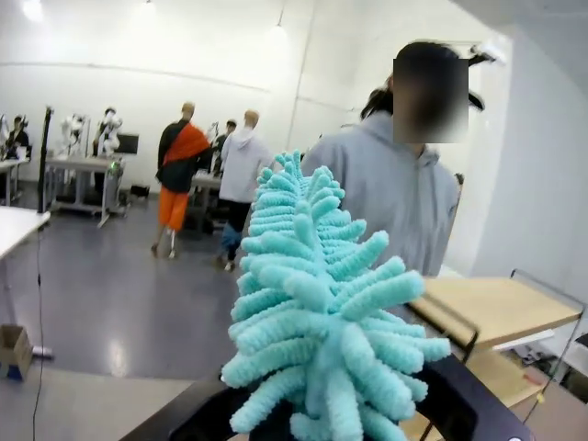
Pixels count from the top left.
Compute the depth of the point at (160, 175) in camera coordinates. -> 300 cm
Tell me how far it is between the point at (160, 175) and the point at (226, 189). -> 67 cm
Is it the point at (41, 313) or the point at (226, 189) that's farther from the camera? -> the point at (226, 189)
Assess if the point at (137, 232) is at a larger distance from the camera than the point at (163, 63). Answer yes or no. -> no
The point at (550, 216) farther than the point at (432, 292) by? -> 170 cm
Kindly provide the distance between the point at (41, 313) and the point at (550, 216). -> 395 cm
